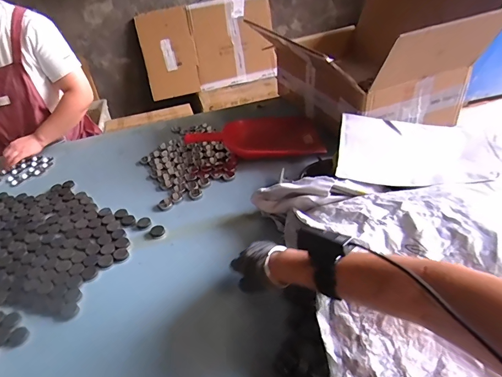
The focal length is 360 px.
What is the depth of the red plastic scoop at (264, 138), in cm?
106.6
